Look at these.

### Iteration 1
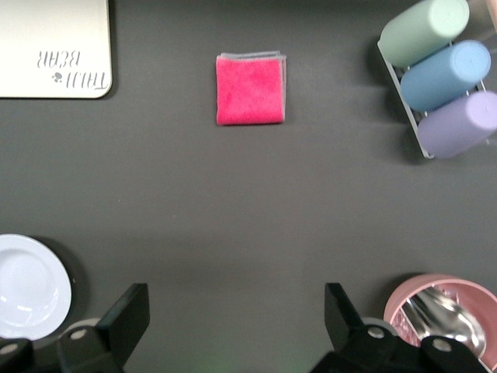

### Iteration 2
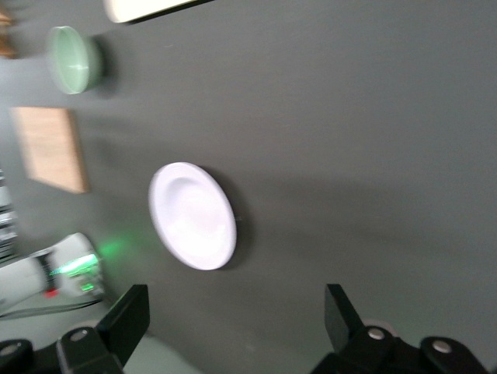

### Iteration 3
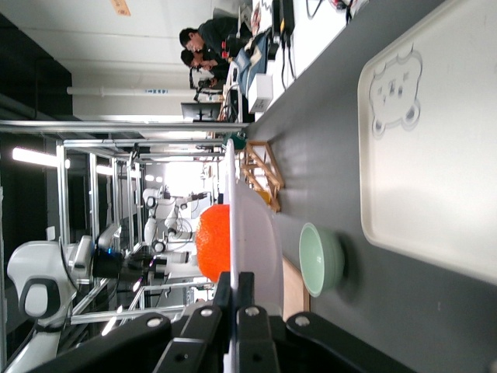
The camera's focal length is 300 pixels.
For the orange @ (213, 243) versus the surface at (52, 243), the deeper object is the surface at (52, 243).
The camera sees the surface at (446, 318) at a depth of 12.8 inches.
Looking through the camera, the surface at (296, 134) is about 32.5 inches away.
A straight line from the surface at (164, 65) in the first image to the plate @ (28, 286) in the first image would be 20.9 inches long.
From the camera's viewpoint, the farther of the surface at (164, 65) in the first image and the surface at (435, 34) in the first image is the surface at (164, 65) in the first image.
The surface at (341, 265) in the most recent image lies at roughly 21.4 inches from the camera.
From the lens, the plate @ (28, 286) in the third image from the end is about 24.4 inches away.
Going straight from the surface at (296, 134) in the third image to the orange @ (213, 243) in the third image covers 25.6 inches.
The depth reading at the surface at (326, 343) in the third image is 3.8 inches.
